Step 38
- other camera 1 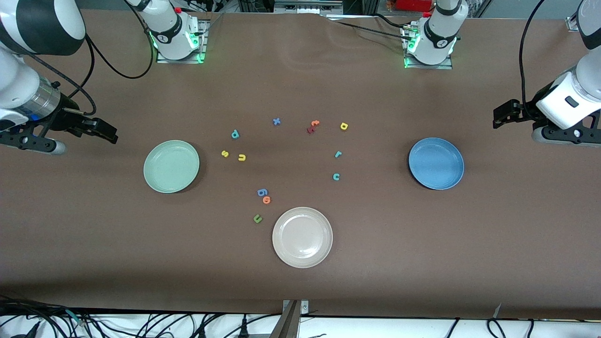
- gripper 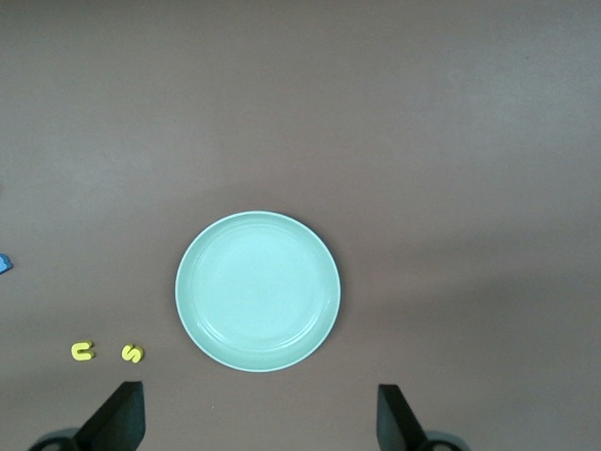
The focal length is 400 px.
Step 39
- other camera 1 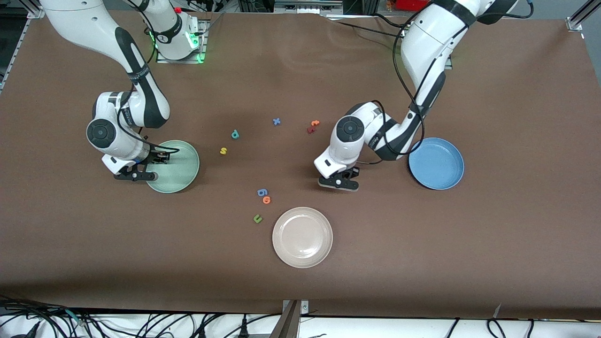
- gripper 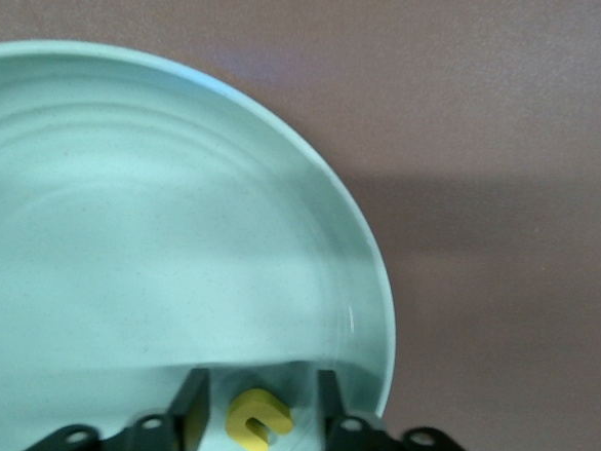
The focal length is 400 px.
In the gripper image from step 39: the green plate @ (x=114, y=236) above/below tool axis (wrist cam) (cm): up: 6.6
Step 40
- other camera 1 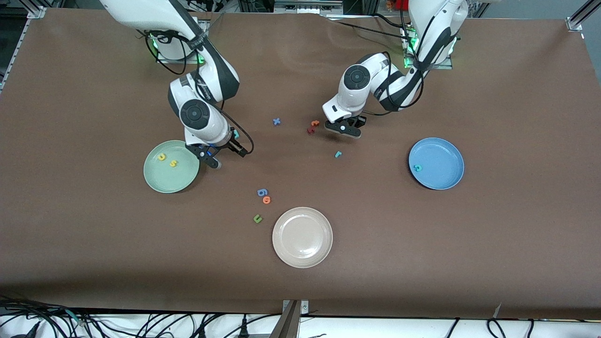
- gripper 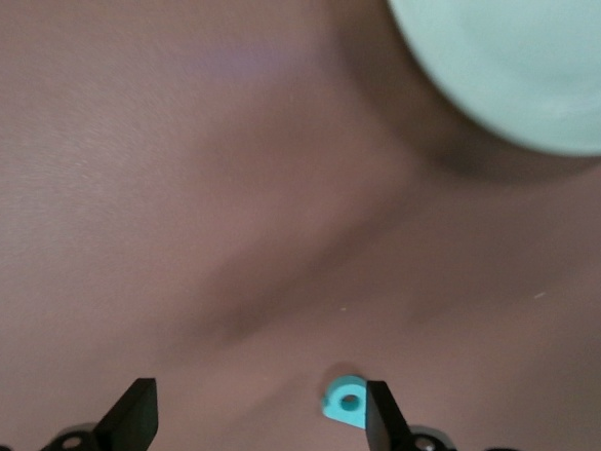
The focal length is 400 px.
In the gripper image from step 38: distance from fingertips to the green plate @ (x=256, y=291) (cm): 33.6
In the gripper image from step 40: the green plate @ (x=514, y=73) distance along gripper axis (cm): 2.2
